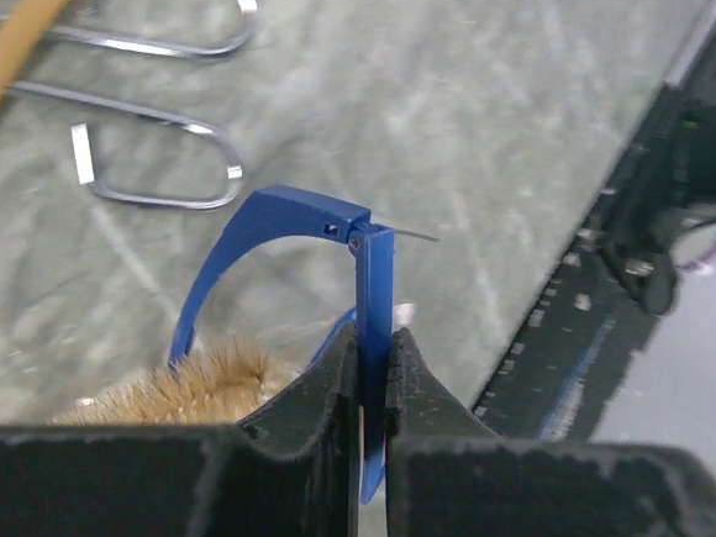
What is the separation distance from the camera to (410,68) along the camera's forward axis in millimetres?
213

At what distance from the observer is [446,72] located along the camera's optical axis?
223 millimetres

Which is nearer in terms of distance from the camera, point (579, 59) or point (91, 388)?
point (91, 388)

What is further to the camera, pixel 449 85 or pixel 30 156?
pixel 449 85

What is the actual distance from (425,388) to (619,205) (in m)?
0.258

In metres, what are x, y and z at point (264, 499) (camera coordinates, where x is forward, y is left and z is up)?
(0.044, 0.007, -0.019)

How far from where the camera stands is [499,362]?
0.282 metres

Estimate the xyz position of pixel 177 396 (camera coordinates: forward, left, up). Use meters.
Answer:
(0.173, 0.057, -0.041)

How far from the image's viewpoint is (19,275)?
15.8 centimetres

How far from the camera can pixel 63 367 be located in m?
0.169

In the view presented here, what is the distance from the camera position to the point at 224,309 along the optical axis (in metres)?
0.192

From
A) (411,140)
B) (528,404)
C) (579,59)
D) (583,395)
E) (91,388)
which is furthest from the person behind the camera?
(583,395)

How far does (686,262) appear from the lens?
1.225ft

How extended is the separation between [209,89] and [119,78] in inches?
1.02

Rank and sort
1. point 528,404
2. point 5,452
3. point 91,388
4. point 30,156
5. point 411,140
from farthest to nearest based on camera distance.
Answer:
1. point 528,404
2. point 411,140
3. point 91,388
4. point 30,156
5. point 5,452

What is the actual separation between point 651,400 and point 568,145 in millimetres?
225

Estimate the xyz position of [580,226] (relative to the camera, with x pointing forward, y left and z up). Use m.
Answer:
(0.296, -0.128, 0.024)

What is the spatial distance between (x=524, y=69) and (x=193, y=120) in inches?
6.19

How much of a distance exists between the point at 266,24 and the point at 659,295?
0.287m

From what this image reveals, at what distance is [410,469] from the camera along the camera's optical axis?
3.3 centimetres

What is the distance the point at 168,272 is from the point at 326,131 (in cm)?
7.5

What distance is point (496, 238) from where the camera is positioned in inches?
10.21

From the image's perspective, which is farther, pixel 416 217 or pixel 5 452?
pixel 416 217
